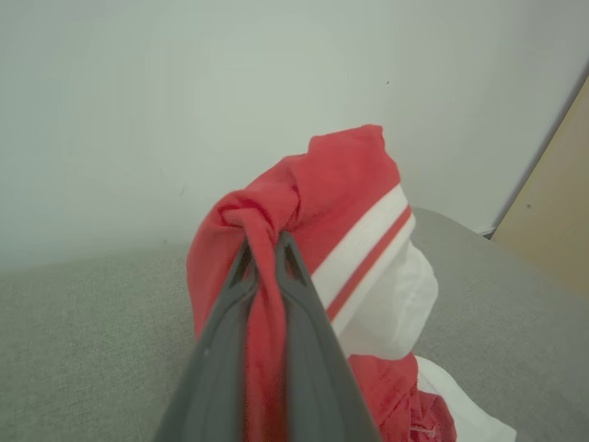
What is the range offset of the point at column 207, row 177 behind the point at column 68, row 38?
6.9 inches
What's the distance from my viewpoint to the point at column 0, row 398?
6.0 inches
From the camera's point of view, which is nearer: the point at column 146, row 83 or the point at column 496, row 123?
The point at column 146, row 83
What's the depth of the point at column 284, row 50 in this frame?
18.2 inches
